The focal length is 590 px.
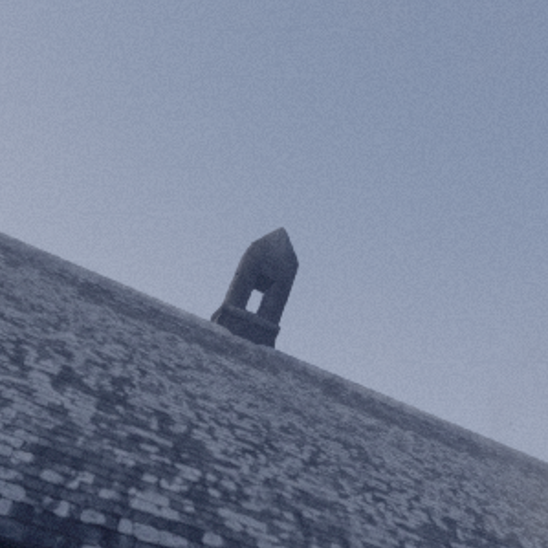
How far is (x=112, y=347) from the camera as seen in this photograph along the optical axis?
13.9m

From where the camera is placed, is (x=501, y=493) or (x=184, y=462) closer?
(x=184, y=462)

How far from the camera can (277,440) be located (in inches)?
530

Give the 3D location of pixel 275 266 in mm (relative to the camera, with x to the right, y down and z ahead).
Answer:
(172, -189, 18538)

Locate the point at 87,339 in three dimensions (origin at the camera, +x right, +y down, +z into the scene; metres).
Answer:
(-4.03, 1.49, 13.68)

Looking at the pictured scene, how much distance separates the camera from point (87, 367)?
1266 centimetres

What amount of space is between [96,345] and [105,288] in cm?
304

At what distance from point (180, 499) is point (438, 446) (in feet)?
31.2

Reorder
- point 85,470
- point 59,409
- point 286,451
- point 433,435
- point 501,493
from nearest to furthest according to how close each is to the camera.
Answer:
point 85,470 < point 59,409 < point 286,451 < point 501,493 < point 433,435

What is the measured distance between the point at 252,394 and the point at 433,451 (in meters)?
5.76

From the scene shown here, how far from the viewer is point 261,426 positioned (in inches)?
540

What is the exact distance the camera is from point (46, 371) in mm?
11905

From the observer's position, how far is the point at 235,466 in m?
11.8

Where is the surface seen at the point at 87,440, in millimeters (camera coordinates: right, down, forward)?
(-3099, 2865, 10565)

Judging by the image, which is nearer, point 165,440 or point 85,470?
point 85,470

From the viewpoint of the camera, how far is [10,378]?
11.2 meters

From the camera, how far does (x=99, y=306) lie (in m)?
15.5

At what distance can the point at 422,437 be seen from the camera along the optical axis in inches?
675

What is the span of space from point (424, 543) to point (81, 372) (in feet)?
25.9

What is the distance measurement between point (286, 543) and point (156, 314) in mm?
7834

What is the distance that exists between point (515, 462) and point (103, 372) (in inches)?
527

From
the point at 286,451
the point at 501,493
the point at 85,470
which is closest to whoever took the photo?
the point at 85,470
